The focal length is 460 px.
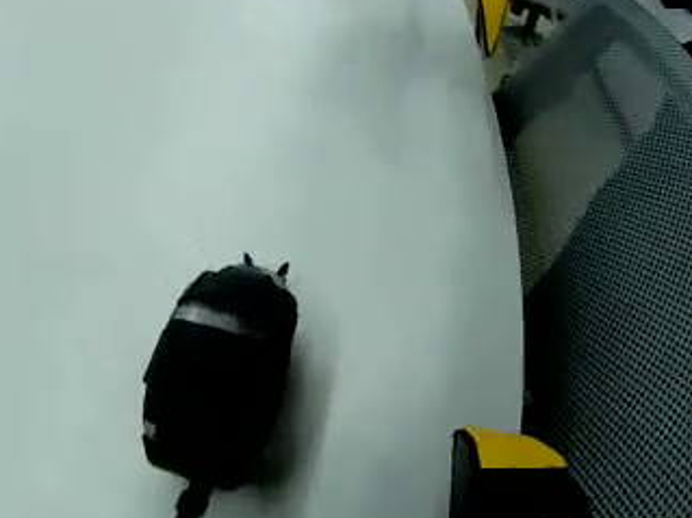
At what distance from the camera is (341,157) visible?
0.32m

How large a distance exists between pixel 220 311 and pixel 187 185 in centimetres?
16.5

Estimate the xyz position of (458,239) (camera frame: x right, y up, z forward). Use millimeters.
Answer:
(76, 12, 300)

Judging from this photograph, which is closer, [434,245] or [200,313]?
[200,313]

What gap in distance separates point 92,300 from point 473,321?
0.732 ft

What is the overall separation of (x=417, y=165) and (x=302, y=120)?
9.3 cm

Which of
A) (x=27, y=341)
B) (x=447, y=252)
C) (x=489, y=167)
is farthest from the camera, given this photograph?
(x=489, y=167)

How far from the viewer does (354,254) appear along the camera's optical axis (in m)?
0.28

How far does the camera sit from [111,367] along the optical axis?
0.21 m

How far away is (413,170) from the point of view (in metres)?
0.33

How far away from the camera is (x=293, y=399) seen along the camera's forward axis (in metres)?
0.23

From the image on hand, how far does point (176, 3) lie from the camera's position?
16.48 inches

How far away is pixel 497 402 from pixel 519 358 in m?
0.03

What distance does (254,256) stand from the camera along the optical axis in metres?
0.26

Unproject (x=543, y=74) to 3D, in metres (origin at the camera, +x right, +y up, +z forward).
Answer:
(0.178, 0.149, 0.348)

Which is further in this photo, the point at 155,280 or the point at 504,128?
the point at 504,128

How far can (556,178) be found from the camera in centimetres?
33.9

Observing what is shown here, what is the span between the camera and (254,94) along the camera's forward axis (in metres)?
0.34

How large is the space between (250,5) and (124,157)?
25.4 cm

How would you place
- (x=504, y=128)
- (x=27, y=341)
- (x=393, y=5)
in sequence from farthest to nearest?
(x=393, y=5), (x=504, y=128), (x=27, y=341)

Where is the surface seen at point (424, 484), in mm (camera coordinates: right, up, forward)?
(46, -114, 215)

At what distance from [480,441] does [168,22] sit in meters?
0.45

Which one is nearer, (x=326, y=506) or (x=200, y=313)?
(x=200, y=313)
